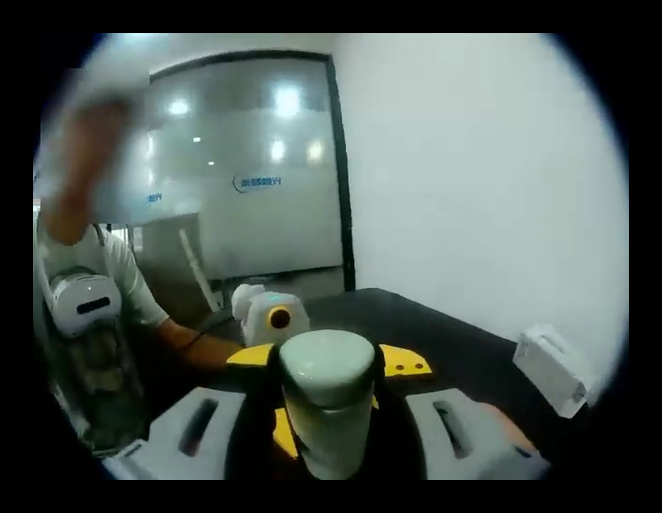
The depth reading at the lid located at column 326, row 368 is 81 mm.
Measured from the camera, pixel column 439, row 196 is 461 mm away.
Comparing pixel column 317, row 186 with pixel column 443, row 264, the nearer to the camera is pixel column 443, row 264.
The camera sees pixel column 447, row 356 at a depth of 292 mm.
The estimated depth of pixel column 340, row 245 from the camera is 1032 mm.
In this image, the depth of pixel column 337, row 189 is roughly 992 mm.
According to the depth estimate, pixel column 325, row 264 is 1017 mm from the camera.
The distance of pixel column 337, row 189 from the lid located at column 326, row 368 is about 994 mm.
